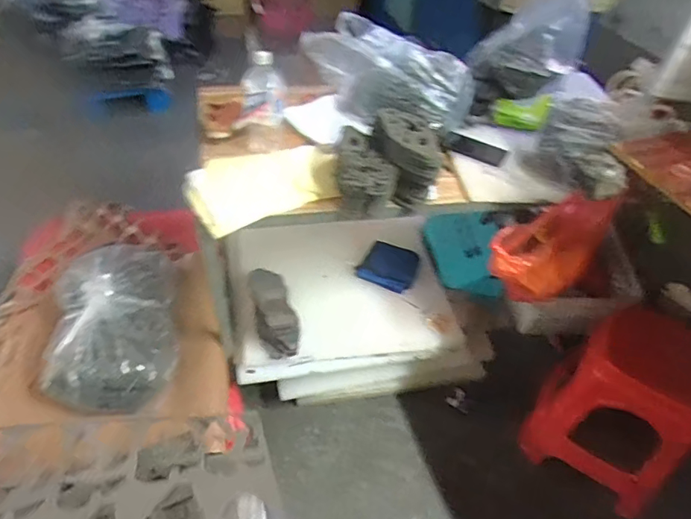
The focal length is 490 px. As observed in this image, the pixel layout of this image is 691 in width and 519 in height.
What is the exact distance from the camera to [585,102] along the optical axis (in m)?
1.089

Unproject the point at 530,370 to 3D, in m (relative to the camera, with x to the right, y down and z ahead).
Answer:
(0.562, 0.339, 1.484)

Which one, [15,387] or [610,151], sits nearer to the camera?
[610,151]

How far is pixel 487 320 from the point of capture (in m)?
1.462

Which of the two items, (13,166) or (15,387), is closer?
(15,387)

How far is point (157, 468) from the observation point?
2.483 ft

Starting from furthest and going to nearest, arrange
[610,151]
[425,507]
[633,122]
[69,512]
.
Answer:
[425,507], [633,122], [610,151], [69,512]

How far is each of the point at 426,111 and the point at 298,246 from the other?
1.880 ft

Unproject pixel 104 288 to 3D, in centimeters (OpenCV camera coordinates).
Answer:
(-55.4, 6.8, 112.1)

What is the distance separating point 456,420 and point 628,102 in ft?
3.095

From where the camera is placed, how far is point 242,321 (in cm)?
123.0

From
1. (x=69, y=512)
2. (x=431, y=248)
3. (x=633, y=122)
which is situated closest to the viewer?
(x=69, y=512)

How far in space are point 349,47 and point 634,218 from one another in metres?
0.752

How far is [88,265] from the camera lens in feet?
3.940

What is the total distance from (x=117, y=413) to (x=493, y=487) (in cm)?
97.4

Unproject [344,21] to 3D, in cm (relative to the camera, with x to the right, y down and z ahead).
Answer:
(-0.3, -56.8, 116.9)

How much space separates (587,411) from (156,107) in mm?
2101

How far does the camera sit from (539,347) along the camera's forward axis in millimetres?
1460

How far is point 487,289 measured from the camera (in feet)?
4.778

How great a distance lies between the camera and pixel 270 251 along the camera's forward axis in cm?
145.8

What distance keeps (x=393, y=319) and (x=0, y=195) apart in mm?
1488

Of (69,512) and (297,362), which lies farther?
(297,362)

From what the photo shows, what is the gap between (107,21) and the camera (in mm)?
2028
